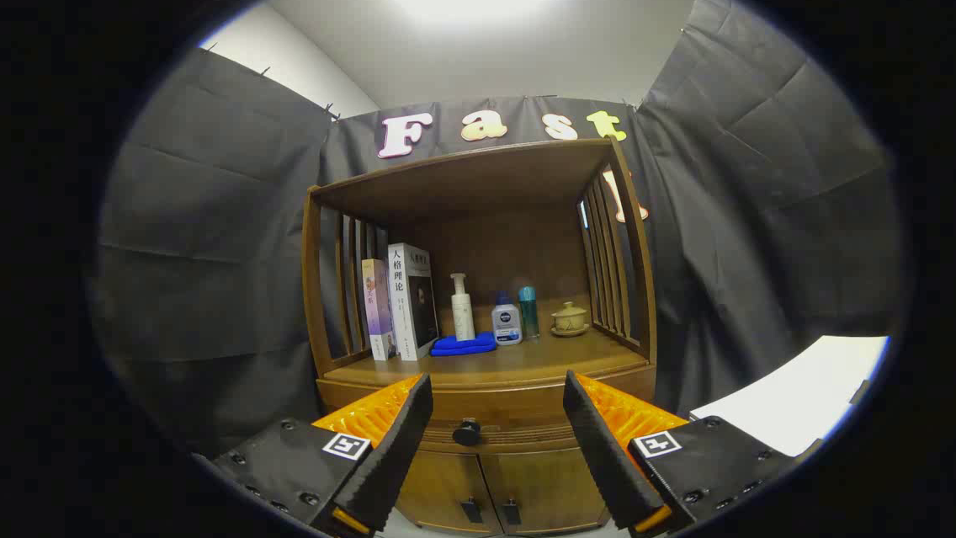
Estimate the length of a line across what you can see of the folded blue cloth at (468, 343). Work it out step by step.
Real size ≈ 13.6 cm
Edge pixels: (431, 347), (495, 341)
Apparent size = √((495 − 431)² + (347 − 341)²) = 64 px
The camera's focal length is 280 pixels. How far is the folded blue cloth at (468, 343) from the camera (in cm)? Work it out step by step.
Depth = focal length × real size ÷ apparent size = 280 × 13.6 ÷ 64 = 59.5 cm
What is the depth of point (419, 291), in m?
0.599
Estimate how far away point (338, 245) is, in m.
0.513
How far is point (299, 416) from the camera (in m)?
0.628
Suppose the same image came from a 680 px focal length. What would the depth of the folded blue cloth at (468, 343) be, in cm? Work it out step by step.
Depth = focal length × real size ÷ apparent size = 680 × 13.6 ÷ 64 = 144.5 cm
